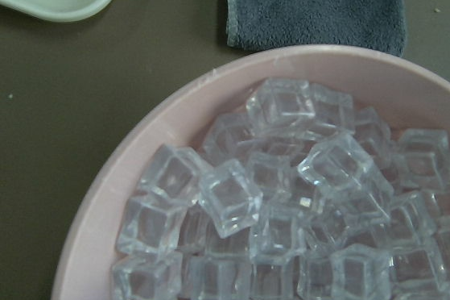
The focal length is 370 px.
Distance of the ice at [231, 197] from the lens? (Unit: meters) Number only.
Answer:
0.168
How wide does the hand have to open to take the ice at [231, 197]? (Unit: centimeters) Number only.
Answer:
2.5
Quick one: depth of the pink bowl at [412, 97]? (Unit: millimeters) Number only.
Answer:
171
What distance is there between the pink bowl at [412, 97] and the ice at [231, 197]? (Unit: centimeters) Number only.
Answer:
9.5
